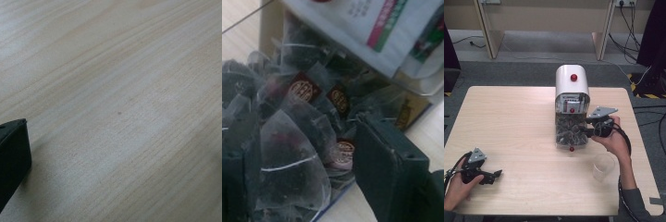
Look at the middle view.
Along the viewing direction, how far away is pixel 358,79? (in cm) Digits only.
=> 18.9
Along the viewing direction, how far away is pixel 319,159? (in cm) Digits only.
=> 13.8
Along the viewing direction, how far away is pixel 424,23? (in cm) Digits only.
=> 10.9
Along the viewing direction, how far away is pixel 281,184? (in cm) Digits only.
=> 13.4
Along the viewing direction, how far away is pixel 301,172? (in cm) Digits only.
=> 13.6
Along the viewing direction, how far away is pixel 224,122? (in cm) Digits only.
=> 13.4
